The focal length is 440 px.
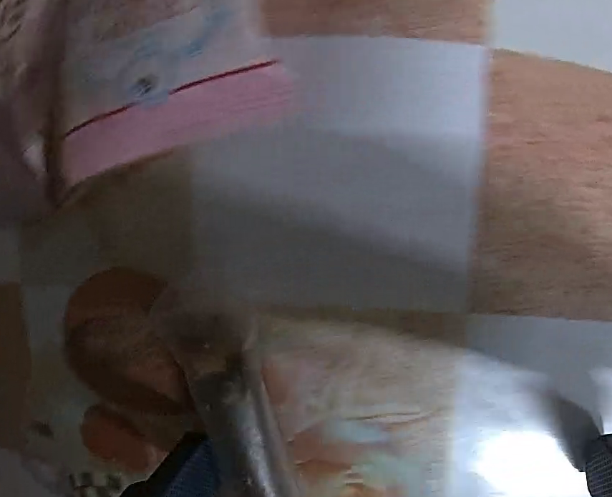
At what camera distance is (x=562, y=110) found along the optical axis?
0.252 feet

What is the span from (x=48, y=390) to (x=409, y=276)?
0.359ft

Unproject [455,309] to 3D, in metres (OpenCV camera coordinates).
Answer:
(0.031, 0.013, 0.087)

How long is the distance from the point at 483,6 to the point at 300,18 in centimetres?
3.7

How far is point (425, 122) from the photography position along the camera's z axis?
8.3 cm

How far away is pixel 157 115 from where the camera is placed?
0.305 ft

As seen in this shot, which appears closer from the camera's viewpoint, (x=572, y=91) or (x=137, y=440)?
(x=572, y=91)

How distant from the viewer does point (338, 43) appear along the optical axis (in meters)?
0.084

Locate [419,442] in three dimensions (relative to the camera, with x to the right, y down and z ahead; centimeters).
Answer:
(2.5, 4.5, 9.3)

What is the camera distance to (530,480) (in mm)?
90

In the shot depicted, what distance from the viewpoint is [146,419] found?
0.351ft

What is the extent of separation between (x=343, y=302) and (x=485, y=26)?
6.6 centimetres

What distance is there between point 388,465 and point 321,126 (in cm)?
7.9

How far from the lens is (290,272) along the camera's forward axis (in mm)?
93

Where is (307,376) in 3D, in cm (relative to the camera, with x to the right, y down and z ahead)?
(0.0, 2.8, 9.6)

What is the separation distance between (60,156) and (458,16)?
97 mm

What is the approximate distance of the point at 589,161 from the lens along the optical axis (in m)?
0.077

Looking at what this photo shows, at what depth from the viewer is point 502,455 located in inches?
3.54

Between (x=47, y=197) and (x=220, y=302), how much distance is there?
0.186 feet

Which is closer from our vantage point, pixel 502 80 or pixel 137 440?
pixel 502 80
